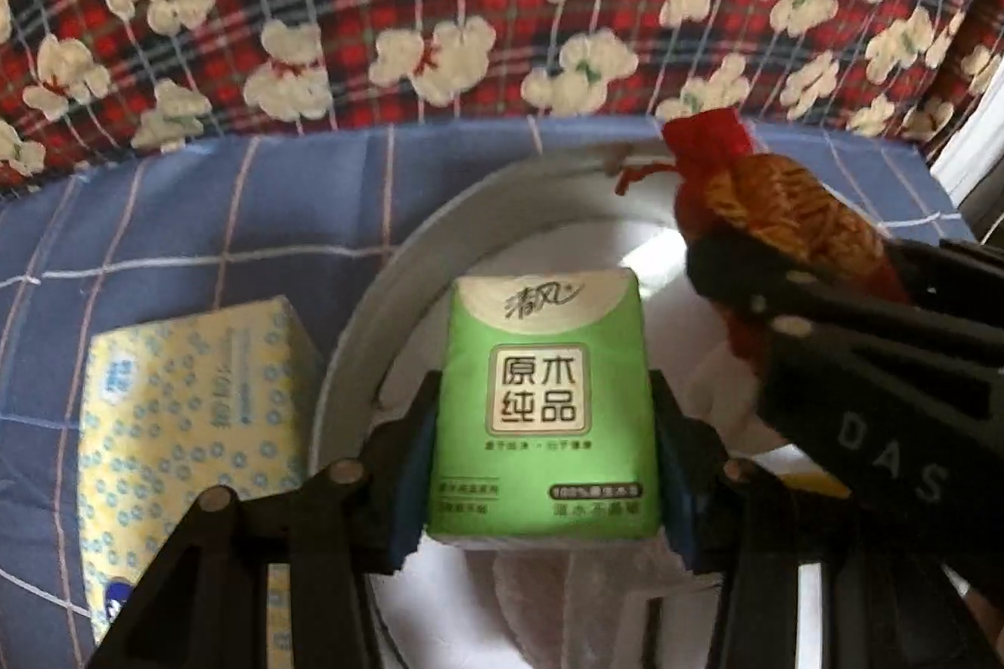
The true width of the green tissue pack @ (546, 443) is 5 cm.
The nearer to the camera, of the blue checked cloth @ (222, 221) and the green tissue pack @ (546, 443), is the green tissue pack.
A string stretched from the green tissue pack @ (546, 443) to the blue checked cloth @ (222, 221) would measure 22 cm.
